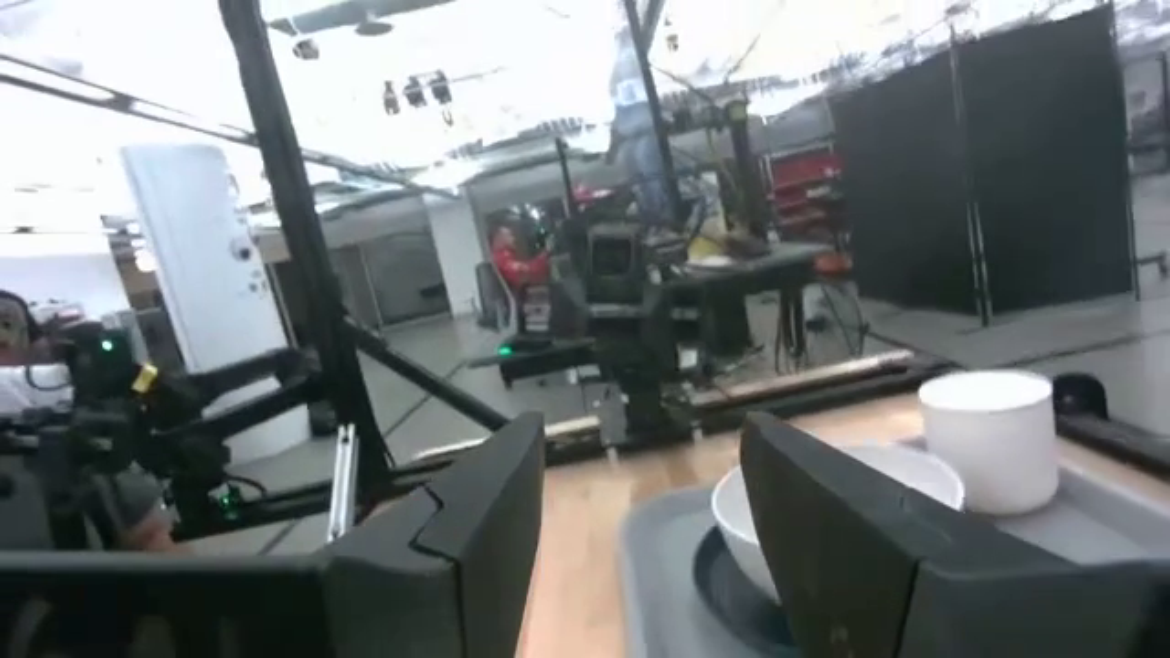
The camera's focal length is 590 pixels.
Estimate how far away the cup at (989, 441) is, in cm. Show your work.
Actual size ≈ 11.4 cm
Edges: (983, 369), (996, 515)
Size in the image = √((996 − 983)² + (515 − 369)²) = 147 px
Distance from the camera = focal length × actual size / size in the image = 590 × 11.4 / 147 = 45.8 cm
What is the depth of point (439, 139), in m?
4.173
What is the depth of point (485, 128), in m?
4.167
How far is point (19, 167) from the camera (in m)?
3.519
